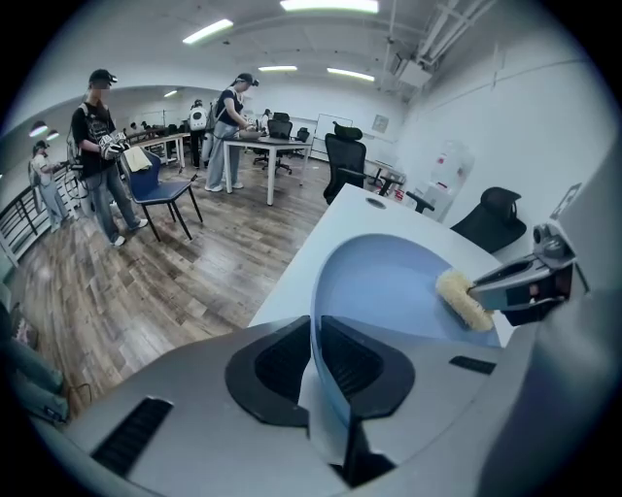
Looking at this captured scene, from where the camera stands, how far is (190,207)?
144.7cm

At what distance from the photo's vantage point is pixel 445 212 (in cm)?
110.5

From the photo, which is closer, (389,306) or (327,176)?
(389,306)

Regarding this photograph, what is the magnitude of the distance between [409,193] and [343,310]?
113.2cm

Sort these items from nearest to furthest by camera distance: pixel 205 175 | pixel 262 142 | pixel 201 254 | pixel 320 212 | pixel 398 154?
pixel 201 254, pixel 262 142, pixel 320 212, pixel 205 175, pixel 398 154

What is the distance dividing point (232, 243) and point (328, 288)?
1.29m

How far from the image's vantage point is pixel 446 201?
106.2cm

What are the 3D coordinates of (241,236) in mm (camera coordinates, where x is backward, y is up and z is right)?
(-1282, 102, -680)

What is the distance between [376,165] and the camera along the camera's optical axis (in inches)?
97.79

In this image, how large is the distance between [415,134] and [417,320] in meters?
3.91

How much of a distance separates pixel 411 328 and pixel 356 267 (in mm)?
98

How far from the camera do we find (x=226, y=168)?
162.0cm

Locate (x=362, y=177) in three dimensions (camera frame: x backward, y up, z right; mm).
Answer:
(-891, 464, 312)

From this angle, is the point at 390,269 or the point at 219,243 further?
the point at 219,243

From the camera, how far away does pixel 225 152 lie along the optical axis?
1.49 metres

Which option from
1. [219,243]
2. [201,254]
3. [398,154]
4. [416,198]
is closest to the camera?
[416,198]

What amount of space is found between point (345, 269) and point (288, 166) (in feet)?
11.70

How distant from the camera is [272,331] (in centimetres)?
7.5

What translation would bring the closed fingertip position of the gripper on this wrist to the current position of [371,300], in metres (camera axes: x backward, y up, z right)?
(-0.040, -0.005, 0.055)

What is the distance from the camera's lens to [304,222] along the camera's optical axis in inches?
65.43

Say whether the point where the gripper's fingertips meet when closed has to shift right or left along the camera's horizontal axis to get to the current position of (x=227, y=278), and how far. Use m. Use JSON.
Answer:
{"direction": "left", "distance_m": 0.626}

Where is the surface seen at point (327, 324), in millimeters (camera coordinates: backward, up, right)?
(-94, -54, 9)

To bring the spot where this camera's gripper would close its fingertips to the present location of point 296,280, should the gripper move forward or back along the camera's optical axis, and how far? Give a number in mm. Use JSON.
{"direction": "forward", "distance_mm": 47}

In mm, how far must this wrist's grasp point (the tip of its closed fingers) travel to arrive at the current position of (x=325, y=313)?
20

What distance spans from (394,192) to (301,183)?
160.5 centimetres

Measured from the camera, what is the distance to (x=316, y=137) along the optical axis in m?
4.40

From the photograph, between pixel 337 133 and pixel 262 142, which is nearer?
pixel 337 133
